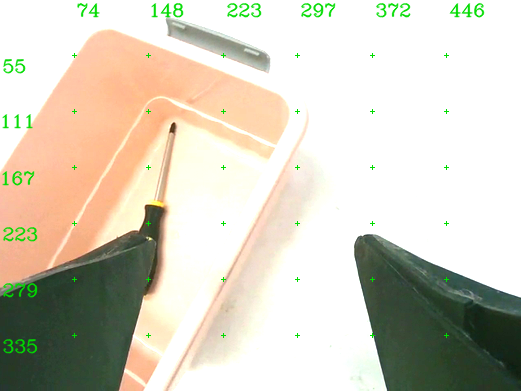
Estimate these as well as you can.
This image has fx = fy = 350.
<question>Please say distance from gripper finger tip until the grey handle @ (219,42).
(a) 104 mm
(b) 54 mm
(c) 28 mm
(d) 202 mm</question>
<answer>(d) 202 mm</answer>
